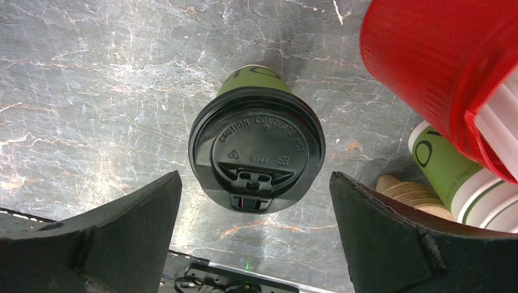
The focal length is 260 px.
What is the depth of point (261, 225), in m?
0.371
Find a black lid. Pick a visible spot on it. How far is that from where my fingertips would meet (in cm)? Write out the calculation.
Where the fingertips would meet: at (254, 177), depth ≈ 15.0 cm
Black lid: at (258, 144), depth ≈ 15.8 cm
Ahead = object depth - fingertip depth = 15.8 - 15.0 = 0.8 cm
Right of the fingertips ≈ 0.2 cm
Down from the fingertips ≈ -1.8 cm
Total distance = sqrt(ahead^2 + right^2 + down^2) = sqrt(0.8^2 + 0.2^2 + (-1.8)^2) = 2.0 cm
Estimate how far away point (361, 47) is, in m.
0.241
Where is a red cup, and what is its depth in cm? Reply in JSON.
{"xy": [439, 44], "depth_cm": 13.9}
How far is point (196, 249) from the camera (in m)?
0.397
